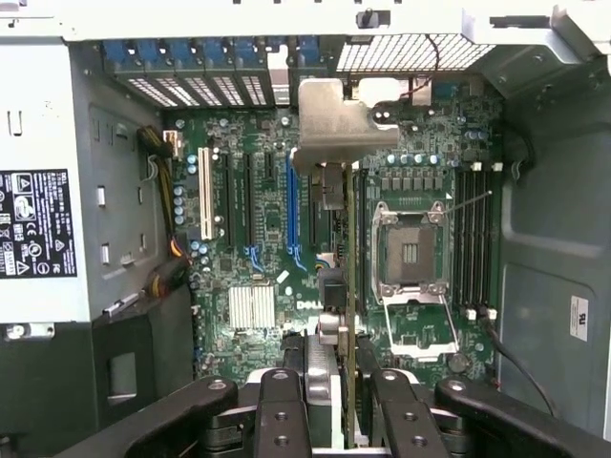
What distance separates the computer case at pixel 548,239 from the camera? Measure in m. 0.305 metres
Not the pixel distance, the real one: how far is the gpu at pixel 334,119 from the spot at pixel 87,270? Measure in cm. 19.4 centimetres
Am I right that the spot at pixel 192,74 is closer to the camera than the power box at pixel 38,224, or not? No
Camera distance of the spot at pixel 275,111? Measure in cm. 35.7 centimetres
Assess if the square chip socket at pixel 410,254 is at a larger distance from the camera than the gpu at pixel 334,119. Yes
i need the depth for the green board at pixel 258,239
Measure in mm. 367 millimetres
